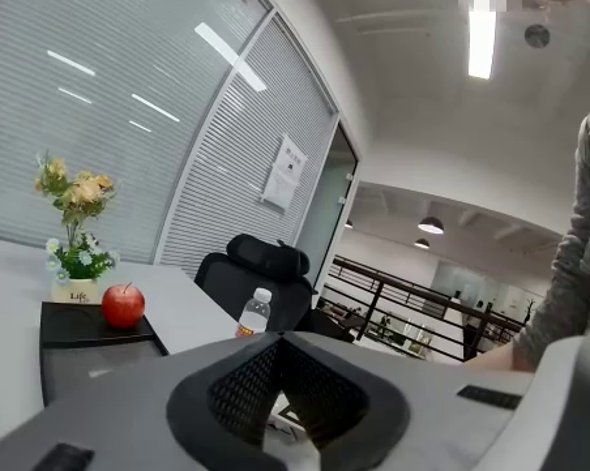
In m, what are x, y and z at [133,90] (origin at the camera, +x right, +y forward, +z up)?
(-0.628, 0.524, 0.576)

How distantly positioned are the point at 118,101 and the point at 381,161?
280.0cm

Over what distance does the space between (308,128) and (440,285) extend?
5.22 metres

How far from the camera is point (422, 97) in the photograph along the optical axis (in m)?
2.28

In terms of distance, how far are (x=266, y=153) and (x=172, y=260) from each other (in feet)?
2.83

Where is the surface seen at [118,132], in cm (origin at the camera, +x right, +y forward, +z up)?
(-67.7, 53.9, 40.1)

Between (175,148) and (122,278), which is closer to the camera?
(122,278)

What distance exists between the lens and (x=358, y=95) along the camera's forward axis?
78.01 inches

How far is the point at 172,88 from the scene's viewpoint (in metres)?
0.64

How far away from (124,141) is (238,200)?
67.3cm

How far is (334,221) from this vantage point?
2.56 metres

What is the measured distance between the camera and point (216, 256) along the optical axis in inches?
35.61

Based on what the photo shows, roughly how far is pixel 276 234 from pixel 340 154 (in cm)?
167.6

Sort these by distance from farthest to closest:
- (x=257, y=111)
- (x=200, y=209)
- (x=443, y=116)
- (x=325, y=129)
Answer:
(x=443, y=116)
(x=325, y=129)
(x=257, y=111)
(x=200, y=209)

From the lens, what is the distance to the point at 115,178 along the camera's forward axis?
0.58 metres

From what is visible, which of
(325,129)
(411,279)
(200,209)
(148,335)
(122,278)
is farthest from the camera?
(411,279)

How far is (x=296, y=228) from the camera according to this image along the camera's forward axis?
173.8 cm

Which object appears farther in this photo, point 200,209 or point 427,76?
point 427,76

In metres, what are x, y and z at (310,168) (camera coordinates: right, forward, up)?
(0.133, 1.647, 0.574)

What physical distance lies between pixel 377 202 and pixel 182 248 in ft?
15.69

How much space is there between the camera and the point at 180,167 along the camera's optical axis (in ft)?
2.62

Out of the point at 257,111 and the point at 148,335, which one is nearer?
the point at 148,335

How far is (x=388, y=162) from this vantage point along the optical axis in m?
2.47
